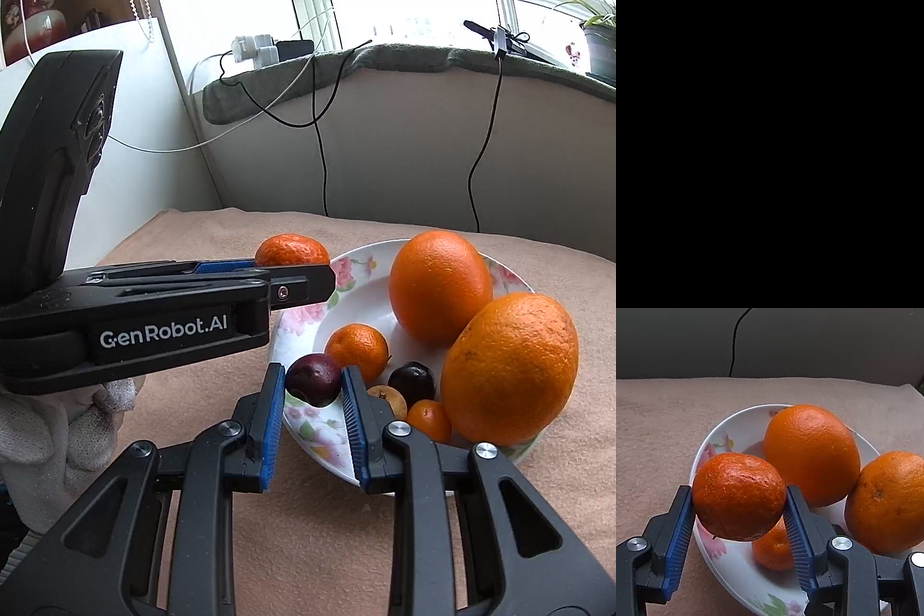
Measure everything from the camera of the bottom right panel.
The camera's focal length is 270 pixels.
To grasp the tangerine at (739, 496), the gripper must open about 1.5 in.
The photo places the tangerine at (739, 496) at a depth of 3.9 in.
